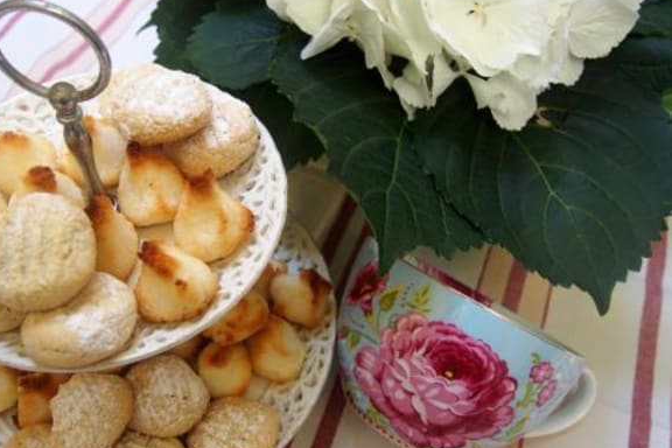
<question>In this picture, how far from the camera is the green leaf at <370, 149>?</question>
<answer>439 millimetres</answer>
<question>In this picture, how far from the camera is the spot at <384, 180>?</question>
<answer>435 millimetres</answer>
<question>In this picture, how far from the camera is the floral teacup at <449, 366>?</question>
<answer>447 millimetres</answer>
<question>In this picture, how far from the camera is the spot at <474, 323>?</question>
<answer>441 millimetres</answer>
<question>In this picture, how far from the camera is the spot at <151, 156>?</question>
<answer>433 millimetres</answer>
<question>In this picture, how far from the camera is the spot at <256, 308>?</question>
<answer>485 millimetres</answer>
